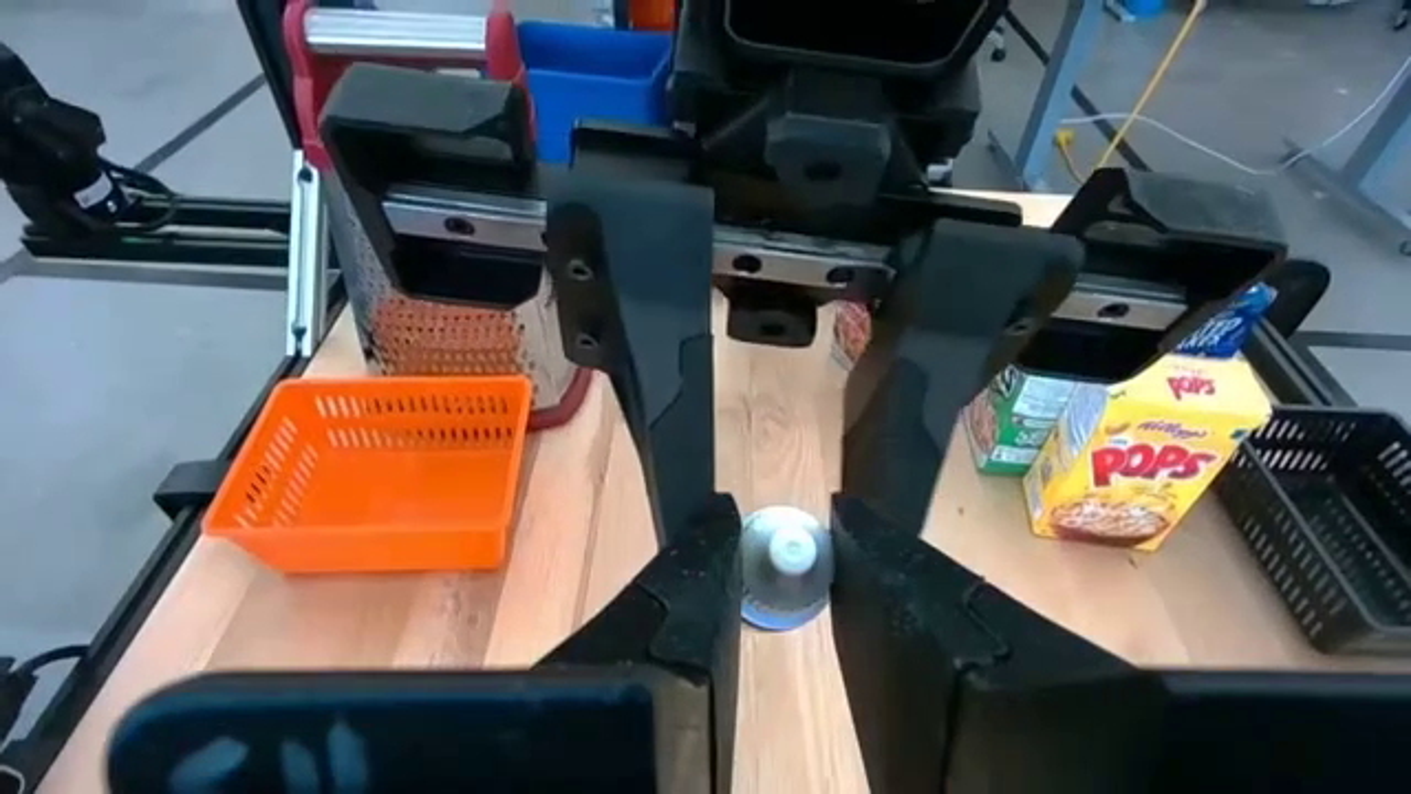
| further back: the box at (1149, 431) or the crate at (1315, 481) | crate |
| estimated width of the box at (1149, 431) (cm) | 9.1 |
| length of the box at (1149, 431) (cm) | 13.0 |
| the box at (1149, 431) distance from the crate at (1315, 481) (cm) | 21.0 |
